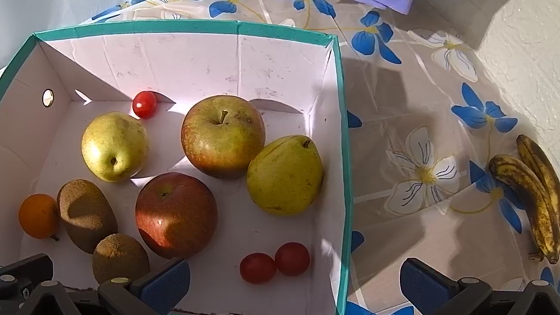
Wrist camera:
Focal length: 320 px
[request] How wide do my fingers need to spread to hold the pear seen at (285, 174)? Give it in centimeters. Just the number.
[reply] 5.8
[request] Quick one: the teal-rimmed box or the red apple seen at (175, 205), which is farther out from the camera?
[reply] teal-rimmed box
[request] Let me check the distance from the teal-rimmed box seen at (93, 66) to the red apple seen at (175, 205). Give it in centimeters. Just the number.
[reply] 17.7
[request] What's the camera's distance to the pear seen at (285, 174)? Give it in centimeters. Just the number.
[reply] 22.6
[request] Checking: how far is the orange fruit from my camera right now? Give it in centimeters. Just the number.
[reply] 21.5
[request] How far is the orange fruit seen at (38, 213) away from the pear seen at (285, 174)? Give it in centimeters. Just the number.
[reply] 21.9
